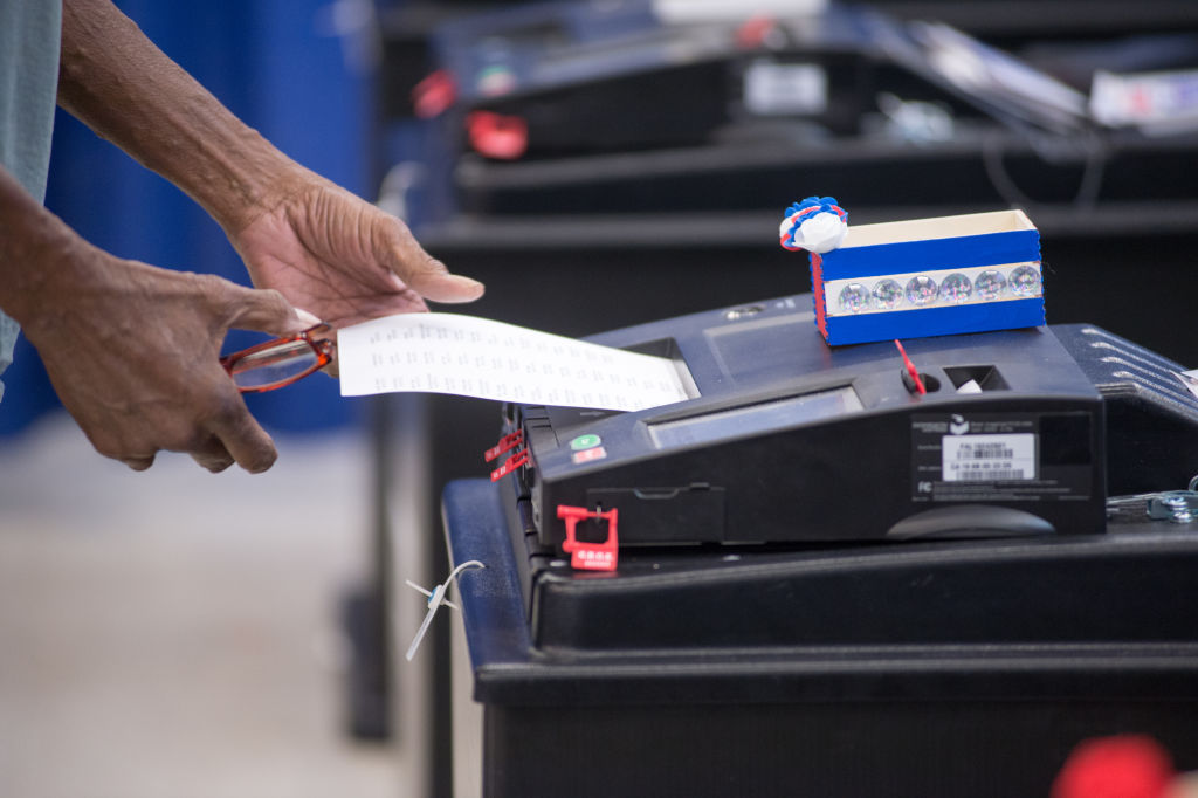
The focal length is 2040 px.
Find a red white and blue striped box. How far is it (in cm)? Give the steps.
Pixel: (931, 280)
Edge pixels: (813, 291), (1039, 265)
Size in the image = √((1039 − 813)² + (291 − 265)²) = 227 px
Real size ≈ 14.8 cm
Depth = focal length × real size / size in the image = 2040 × 14.8 / 227 = 133.0 cm
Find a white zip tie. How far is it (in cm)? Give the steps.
Pixel: (436, 602)
Edge pixels: (406, 655), (470, 559)
Size in the image = √((470 − 406)² + (655 − 559)²) = 115 px
Real size ≈ 7.3 cm
Depth = focal length × real size / size in the image = 2040 × 7.3 / 115 = 129.5 cm
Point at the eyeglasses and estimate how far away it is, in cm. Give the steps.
Pixel: (281, 359)
Edge pixels: (232, 377), (334, 343)
Size in the image = √((334 − 232)² + (377 − 343)²) = 108 px
Real size ≈ 7.4 cm
Depth = focal length × real size / size in the image = 2040 × 7.4 / 108 = 139.8 cm
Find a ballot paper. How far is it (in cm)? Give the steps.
Pixel: (500, 363)
Edge pixels: (337, 346), (682, 383)
Size in the image = √((682 − 337)² + (383 − 346)²) = 347 px
Real size ≈ 23.0 cm
Depth = focal length × real size / size in the image = 2040 × 23.0 / 347 = 135.2 cm
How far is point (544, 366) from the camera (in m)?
1.352
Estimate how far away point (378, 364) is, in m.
1.331
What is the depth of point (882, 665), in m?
1.228
